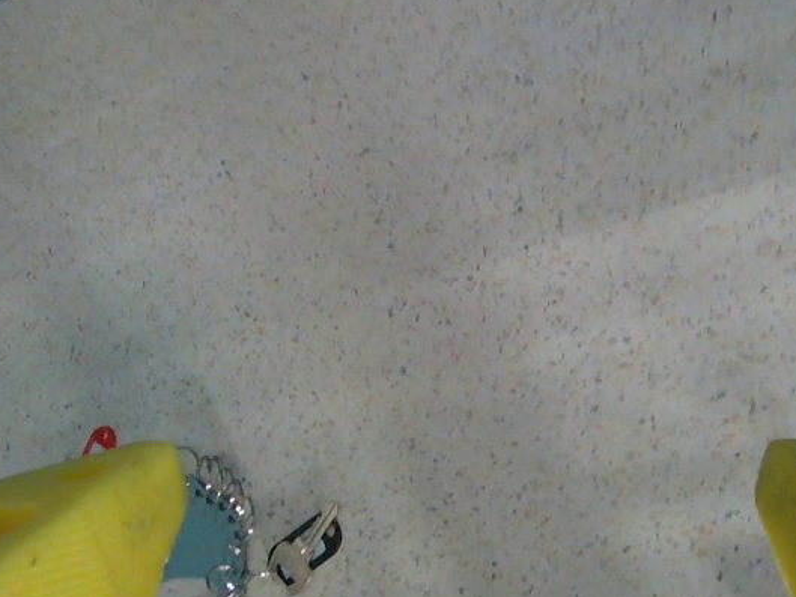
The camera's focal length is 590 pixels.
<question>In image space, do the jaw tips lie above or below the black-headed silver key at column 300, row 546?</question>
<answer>above</answer>
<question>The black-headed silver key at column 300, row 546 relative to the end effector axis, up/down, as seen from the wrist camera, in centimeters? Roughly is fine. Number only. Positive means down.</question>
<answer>+20</answer>
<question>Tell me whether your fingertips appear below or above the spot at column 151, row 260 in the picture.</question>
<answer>below</answer>
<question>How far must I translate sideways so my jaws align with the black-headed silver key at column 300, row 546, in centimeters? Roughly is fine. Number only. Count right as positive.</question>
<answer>-9</answer>
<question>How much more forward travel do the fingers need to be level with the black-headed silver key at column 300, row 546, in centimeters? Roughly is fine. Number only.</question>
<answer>14</answer>
